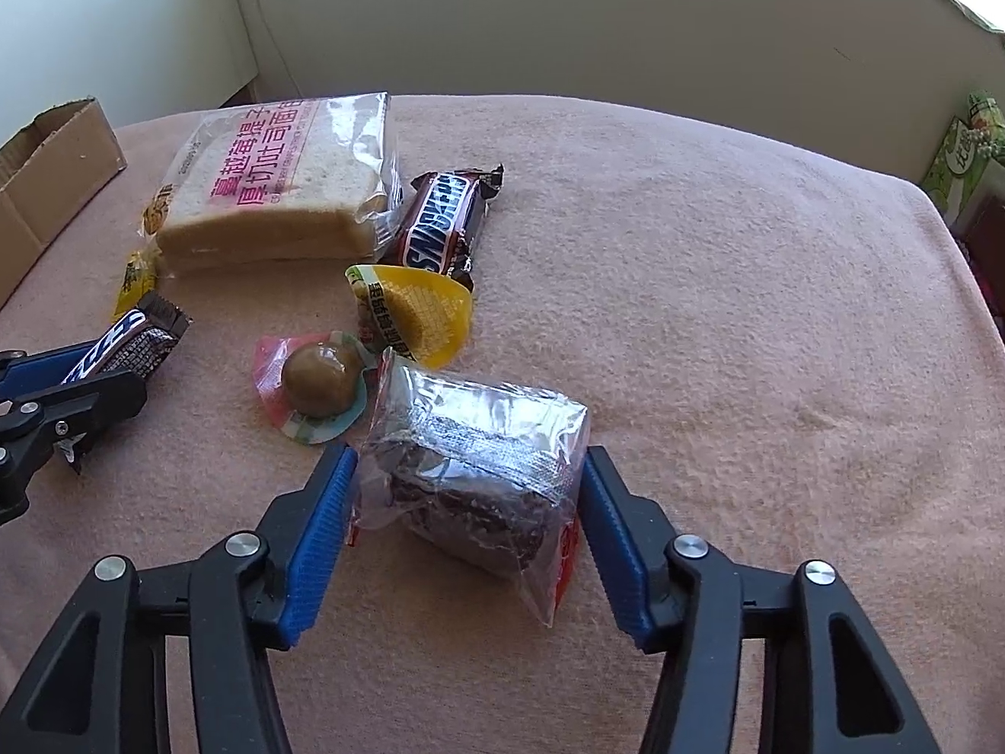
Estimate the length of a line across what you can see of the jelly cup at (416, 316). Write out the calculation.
Physical span ≈ 3.7 cm
Edges: (354, 298), (470, 332)
Span in the image = √((470 - 354)² + (332 - 298)²) = 121 px
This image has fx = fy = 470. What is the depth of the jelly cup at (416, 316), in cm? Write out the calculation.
Distance = focal length · physical span / span in the image = 470 · 3.7 / 121 = 14.4 cm
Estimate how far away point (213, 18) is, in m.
0.537
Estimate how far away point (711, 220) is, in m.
0.187
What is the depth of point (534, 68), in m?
0.572
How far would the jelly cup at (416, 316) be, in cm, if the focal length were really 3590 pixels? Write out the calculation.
Distance = focal length · physical span / span in the image = 3590 · 3.7 / 121 = 109.8 cm
